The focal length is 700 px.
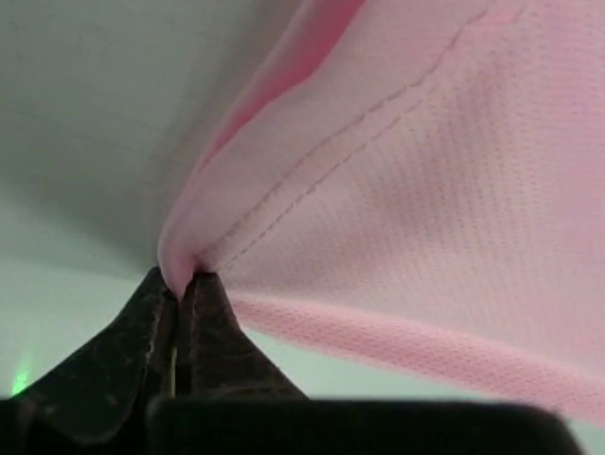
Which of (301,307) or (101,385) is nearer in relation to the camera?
(101,385)

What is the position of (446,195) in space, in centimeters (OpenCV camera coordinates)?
(2.3, -0.5, 11.6)

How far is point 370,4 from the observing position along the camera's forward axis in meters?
0.08

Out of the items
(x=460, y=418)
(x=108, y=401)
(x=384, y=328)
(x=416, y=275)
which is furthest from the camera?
(x=384, y=328)

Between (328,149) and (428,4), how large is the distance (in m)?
0.03

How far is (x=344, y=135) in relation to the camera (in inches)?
4.10

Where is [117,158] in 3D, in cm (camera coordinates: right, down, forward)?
(-3.0, -1.1, 11.2)

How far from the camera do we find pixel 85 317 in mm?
171

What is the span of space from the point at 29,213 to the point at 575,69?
9.6 centimetres

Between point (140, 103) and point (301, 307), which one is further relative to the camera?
point (301, 307)

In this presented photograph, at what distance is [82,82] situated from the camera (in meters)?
0.10

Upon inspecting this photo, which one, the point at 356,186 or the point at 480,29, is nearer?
the point at 480,29

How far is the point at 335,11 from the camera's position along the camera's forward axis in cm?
8.3

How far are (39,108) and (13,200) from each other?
0.03m

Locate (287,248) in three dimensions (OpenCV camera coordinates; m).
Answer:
(-0.003, 0.004, 0.132)

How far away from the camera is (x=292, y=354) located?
0.17 metres

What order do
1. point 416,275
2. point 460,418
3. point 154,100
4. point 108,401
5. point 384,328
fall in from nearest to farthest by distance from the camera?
point 460,418, point 108,401, point 154,100, point 416,275, point 384,328

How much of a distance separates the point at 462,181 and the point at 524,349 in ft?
0.23

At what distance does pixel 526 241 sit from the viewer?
0.418 ft

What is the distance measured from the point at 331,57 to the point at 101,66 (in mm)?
32

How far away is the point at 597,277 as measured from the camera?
0.452 ft

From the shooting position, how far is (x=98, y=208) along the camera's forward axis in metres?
0.12

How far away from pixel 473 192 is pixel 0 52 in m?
0.07
